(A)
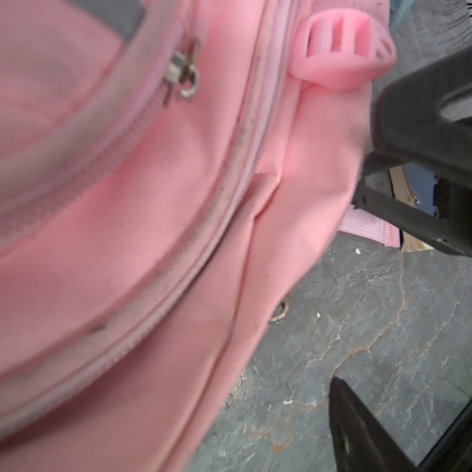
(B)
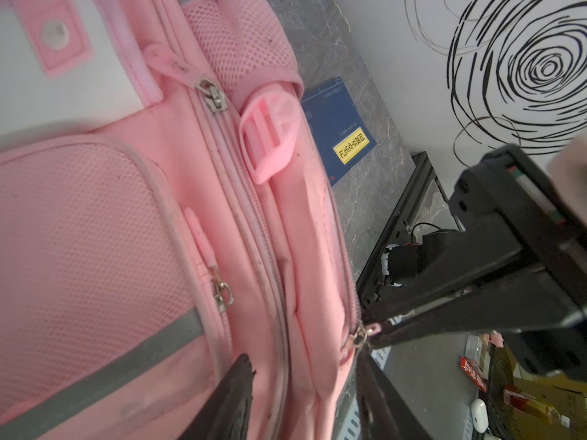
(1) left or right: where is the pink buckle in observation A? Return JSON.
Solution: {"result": "right"}
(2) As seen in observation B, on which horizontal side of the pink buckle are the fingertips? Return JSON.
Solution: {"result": "right"}
